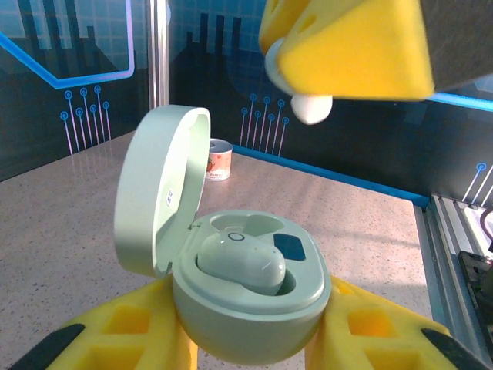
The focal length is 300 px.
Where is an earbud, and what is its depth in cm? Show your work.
Position in the image: (236, 257)
Opposite edges: (203, 245), (284, 276)
Size in pixels = √((284 - 203)² + (276 - 245)²) = 87 px
True size ≈ 2.0 cm
Distance = focal length · true size / size in pixels = 300 · 2.0 / 87 = 6.9 cm
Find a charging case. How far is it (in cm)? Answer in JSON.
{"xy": [243, 327], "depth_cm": 5.8}
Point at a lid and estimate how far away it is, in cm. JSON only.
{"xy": [158, 148], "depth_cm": 6.2}
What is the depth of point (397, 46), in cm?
6.8
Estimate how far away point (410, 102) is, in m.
0.621
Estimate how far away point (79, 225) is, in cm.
44.7
